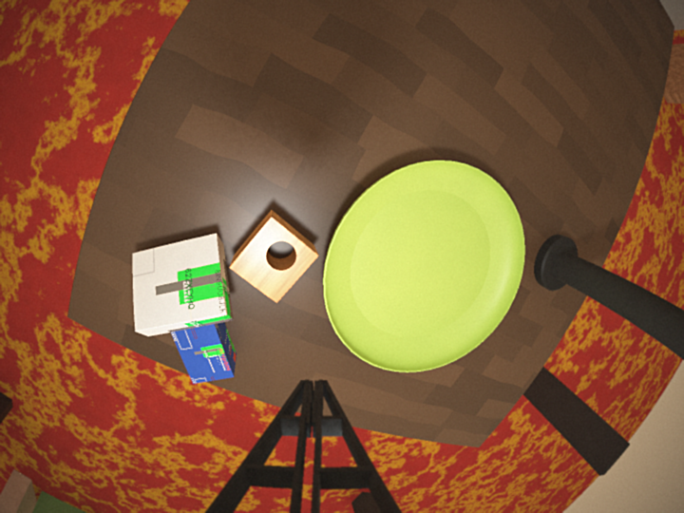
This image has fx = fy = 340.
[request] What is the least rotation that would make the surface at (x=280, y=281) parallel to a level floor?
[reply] approx. 0 degrees
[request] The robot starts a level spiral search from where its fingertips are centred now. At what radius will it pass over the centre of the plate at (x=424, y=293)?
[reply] approx. 17.7 centimetres
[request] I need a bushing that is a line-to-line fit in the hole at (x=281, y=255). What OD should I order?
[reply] approx. 3.2 centimetres
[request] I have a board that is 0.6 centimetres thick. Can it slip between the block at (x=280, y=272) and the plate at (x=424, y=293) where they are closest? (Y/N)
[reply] Y
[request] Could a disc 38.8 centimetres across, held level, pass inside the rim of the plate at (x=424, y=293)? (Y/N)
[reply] N
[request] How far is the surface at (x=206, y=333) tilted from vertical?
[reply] approx. 90 degrees
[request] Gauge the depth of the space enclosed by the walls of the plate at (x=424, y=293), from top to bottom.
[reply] approx. 3.2 centimetres
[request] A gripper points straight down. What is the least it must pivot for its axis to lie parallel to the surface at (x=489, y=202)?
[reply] approx. 61 degrees
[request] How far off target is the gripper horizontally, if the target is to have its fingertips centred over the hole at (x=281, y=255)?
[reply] approx. 0.9 centimetres
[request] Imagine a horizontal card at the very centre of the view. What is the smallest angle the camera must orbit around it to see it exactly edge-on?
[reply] approx. 69 degrees
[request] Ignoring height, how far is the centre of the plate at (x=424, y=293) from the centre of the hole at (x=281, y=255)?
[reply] approx. 18.4 centimetres
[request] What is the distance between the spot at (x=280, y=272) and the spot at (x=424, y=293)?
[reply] approx. 19.2 centimetres
